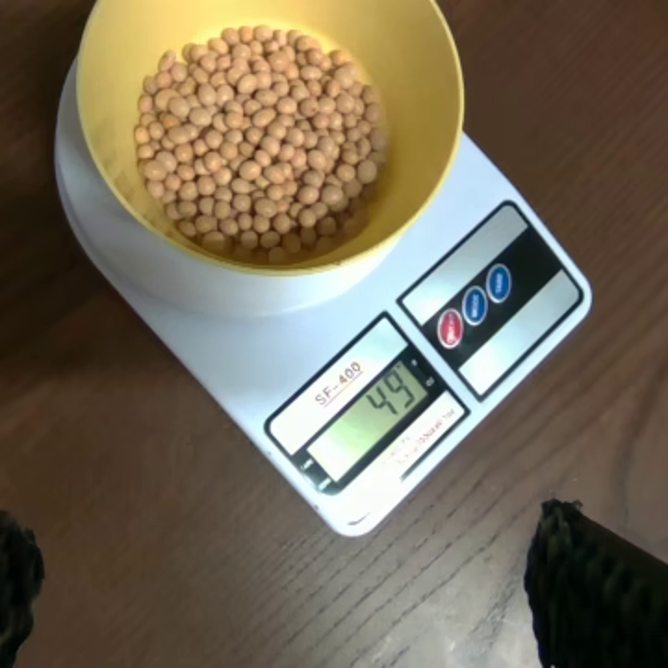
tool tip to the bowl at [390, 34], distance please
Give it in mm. 184 millimeters.
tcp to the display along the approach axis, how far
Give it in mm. 137 millimeters.
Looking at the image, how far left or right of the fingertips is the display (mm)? Right by 45 millimeters.
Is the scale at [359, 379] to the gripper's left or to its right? Right.
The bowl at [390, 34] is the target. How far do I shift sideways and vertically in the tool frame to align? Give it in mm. Right by 37 millimeters, up by 75 millimeters.
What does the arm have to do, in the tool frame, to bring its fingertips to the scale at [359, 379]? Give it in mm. Right by 29 millimeters, down by 49 millimeters, forward by 138 millimeters.
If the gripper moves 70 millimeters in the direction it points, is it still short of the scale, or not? Yes.
